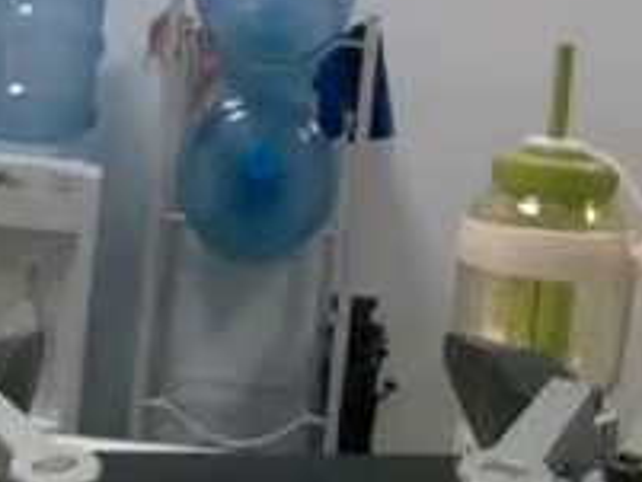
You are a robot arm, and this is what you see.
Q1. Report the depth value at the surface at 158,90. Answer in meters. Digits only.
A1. 2.05

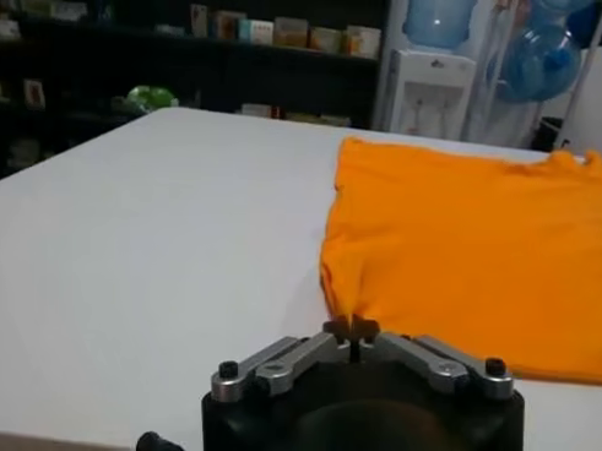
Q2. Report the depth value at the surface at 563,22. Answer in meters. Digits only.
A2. 1.49

